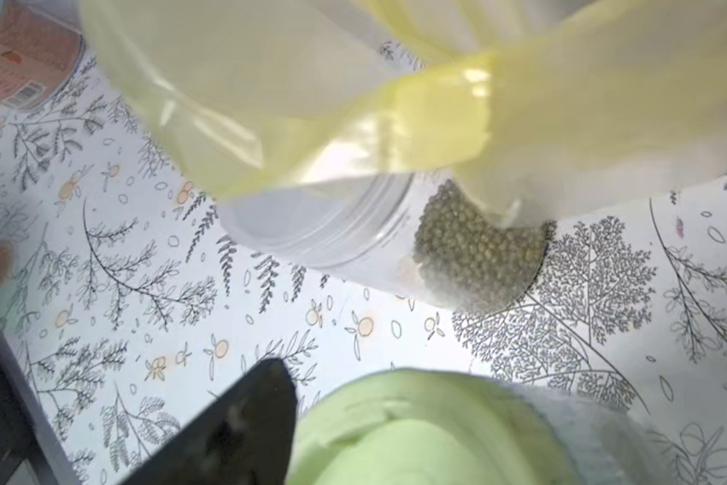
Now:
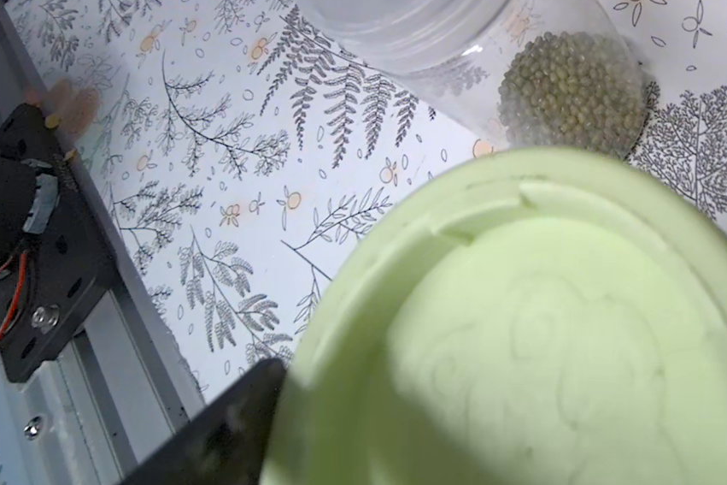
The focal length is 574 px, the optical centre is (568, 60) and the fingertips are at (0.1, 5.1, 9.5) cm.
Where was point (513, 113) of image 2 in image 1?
[424, 259]
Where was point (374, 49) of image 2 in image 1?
[287, 254]
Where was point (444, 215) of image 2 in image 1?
[330, 431]
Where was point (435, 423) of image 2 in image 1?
out of view
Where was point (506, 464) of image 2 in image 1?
out of view
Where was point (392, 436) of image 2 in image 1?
out of view
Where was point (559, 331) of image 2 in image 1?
out of view
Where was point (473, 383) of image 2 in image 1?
out of view
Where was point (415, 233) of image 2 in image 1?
[308, 446]
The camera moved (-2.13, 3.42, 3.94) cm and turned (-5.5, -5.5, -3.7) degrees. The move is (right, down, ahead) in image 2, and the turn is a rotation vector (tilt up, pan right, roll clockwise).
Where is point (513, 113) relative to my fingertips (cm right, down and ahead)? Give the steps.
Match in image 1: (424, 259)
Lens distortion: small, but non-square pixels can throw off triangulation
Depth ≈ 18.3 cm
Right of the camera = (x − centre x) × depth / focal length = (513 − 568) × 18.3 / 574 = -1.8 cm
Down from the camera = (y − centre y) × depth / focal length = (113 − 60) × 18.3 / 574 = 1.7 cm
From the fingertips = (right, down, depth) − fingertips = (-1.8, 1.7, 18.3) − (0.1, 5.1, 9.5) = (-1.9, -3.4, 8.8) cm
Would closing now pinch that exact spot? no
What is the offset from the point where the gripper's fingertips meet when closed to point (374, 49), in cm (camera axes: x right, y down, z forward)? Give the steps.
Match in image 1: (287, 254)
Lens distortion: small, but non-square pixels can throw off triangulation
Depth ≈ 14.1 cm
Right of the camera = (x − centre x) × depth / focal length = (374 − 568) × 14.1 / 574 = -4.8 cm
Down from the camera = (y − centre y) × depth / focal length = (49 − 60) × 14.1 / 574 = -0.3 cm
From the fingertips = (right, down, depth) − fingertips = (-4.8, -0.3, 14.1) − (0.1, 5.1, 9.5) = (-4.9, -5.4, 4.6) cm
Would closing now pinch that exact spot? no
